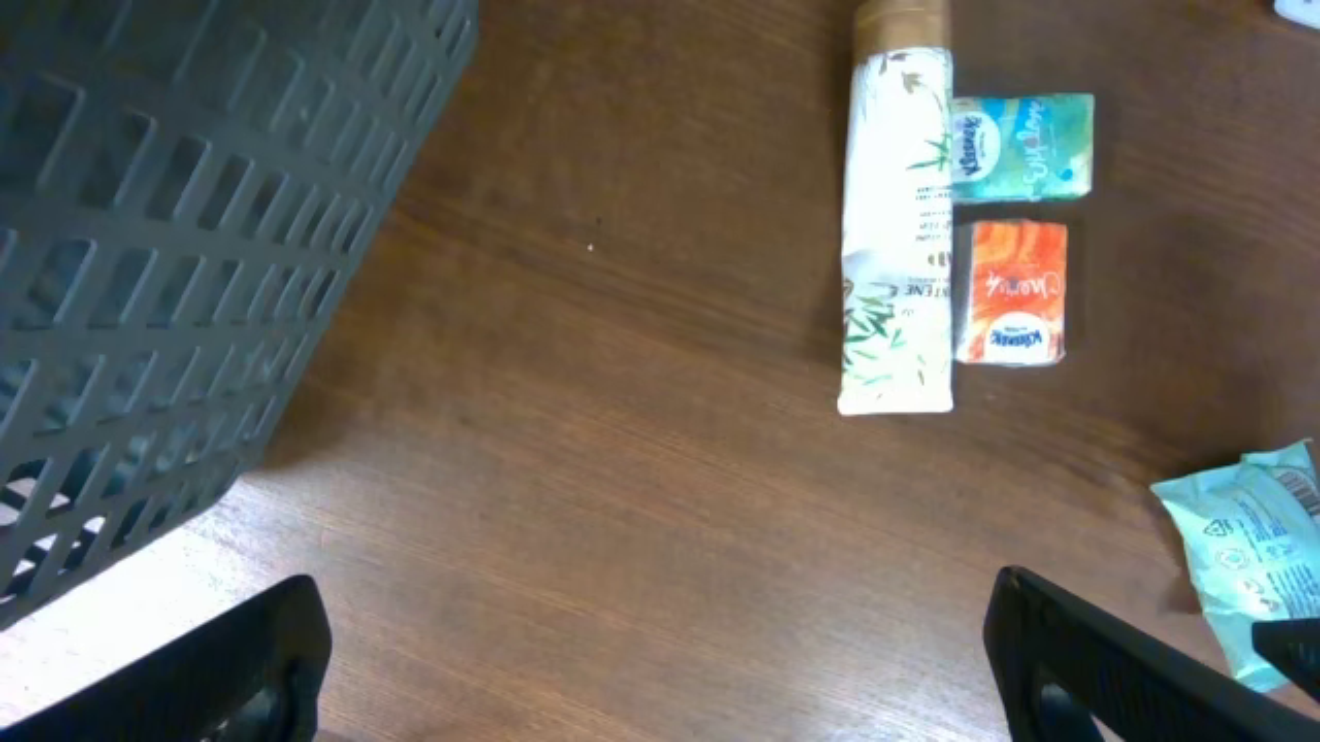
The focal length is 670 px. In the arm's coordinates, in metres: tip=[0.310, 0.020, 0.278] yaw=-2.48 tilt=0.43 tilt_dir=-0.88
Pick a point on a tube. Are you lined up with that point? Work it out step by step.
Tube: pixel (900, 155)
Going straight down, the gripper lands at: (668, 418)
Error right in the picture ≈ 0.113 m
Error up in the picture ≈ 0.136 m
Picture right, in the arm's axes = (cos(yaw), sin(yaw)) = (cos(-2.48), sin(-2.48)) = (-0.789, -0.614)
Picture up, in the arm's axes = (-sin(yaw), cos(yaw)) = (0.614, -0.789)
Move = error right × picture right + error up × picture up = 0.113 × (-0.789, -0.614) + 0.136 × (0.614, -0.789) = (-0.006, -0.177) m
Goal = tip + move = (0.310, 0.020) + (-0.006, -0.177) = (0.304, -0.157) m
Distance to move = √((-0.006)² + (-0.177)²) = 0.177 m
Lined up (within 0.02 m)? 0.177 ≥ 0.02, so no
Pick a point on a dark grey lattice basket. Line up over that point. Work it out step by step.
Dark grey lattice basket: pixel (217, 122)
Going straight down, the gripper lands at: (668, 418)
Error right in the picture ≈ -0.136 m
Error up in the picture ≈ 0.106 m
Picture right, in the arm's axes = (cos(yaw), sin(yaw)) = (cos(-2.48), sin(-2.48)) = (-0.789, -0.614)
Picture up, in the arm's axes = (-sin(yaw), cos(yaw)) = (0.614, -0.789)
Move = error right × picture right + error up × picture up = -0.136 × (-0.789, -0.614) + 0.106 × (0.614, -0.789) = (0.172, 0.000) m
Goal = tip + move = (0.310, 0.020) + (0.172, 0.000) = (0.482, 0.020) m
Distance to move = √(0.172² + 0.000²) = 0.172 m
Lined up already (within 0.02 m)? 0.172 ≥ 0.02, so no
